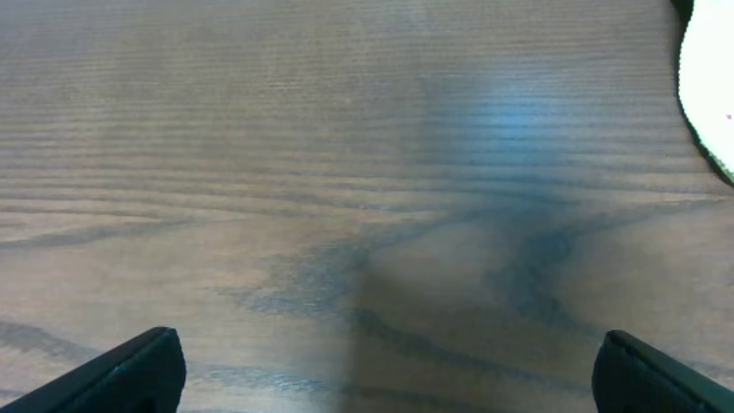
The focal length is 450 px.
<question>which one closer to camera, the spot at <345, 68> or the spot at <85, 406>?</question>
<answer>The spot at <85, 406> sits closer.</answer>
<question>Which of the spot at <664, 32> and the spot at <630, 327> is at the front, depth-wise?</question>
<answer>It's the spot at <630, 327>.</answer>
<question>Compute the depth of the spot at <137, 215> in camera coordinates.</question>
<answer>That's 23 cm.</answer>
